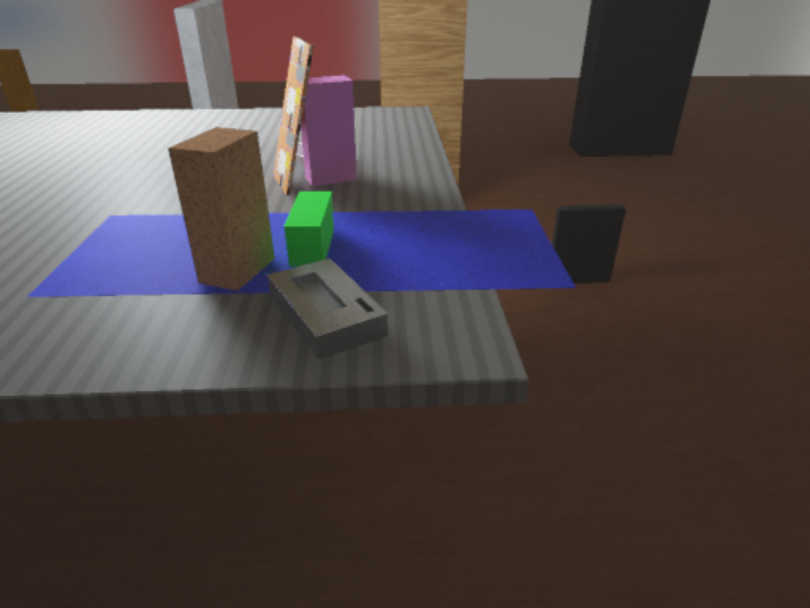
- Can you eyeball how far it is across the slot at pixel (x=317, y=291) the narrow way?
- 2.8 centimetres
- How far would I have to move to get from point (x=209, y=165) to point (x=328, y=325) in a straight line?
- 19.9 centimetres
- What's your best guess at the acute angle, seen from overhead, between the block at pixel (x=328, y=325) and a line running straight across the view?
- 59 degrees
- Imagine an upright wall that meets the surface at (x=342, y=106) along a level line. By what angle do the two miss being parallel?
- 0 degrees
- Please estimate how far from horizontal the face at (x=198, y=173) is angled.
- 90 degrees
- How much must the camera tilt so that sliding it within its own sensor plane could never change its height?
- 58 degrees
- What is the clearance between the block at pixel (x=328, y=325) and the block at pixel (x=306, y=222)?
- 3.2 centimetres
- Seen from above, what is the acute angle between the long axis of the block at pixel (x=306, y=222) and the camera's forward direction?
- 1 degree
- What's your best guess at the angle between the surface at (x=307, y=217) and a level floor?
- 0 degrees
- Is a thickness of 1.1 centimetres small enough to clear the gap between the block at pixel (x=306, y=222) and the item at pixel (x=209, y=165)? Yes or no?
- yes
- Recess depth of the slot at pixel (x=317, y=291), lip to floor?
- 0.9 centimetres
